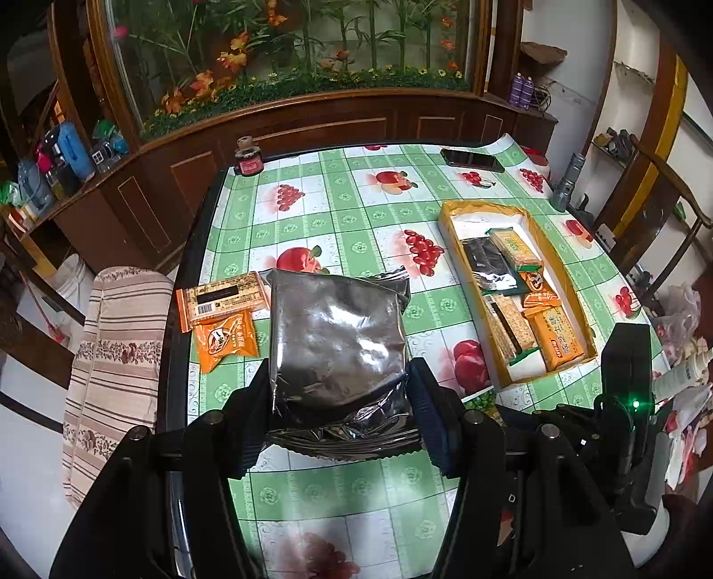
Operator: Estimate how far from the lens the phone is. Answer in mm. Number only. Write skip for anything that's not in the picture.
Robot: 566
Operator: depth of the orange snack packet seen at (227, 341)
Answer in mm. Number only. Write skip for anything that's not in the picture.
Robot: 305
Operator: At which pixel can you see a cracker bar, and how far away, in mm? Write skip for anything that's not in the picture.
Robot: (223, 301), 333 millimeters
